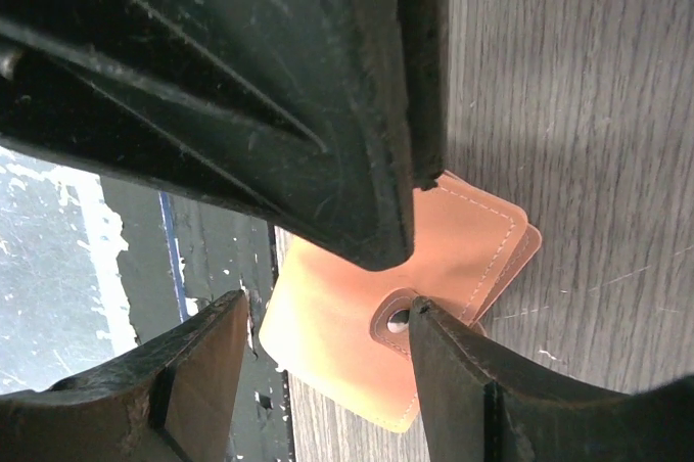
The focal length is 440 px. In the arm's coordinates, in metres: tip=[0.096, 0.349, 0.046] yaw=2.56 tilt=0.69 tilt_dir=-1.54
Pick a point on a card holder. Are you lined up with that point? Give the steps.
Card holder: pixel (329, 339)
Spot straight below the gripper: (333, 297)
Offset right in the picture ~ -0.002 m
Offset up in the picture ~ -0.017 m
Picture right, in the arm's axes = (cos(yaw), sin(yaw)) = (cos(2.56), sin(2.56)) = (-0.836, 0.549)
Picture up, in the arm's axes = (-sin(yaw), cos(yaw)) = (-0.549, -0.836)
Move = offset right * picture right + offset up * picture up = -0.002 * (-0.836, 0.549) + (-0.017) * (-0.549, -0.836) = (0.011, 0.013) m
Target = tip + move = (0.096, 0.349) + (0.011, 0.013) = (0.107, 0.362) m
Length of the move = sqrt(0.011**2 + 0.013**2) = 0.017 m
Lined up (within 0.02 m)? 0.017 < 0.02, so yes
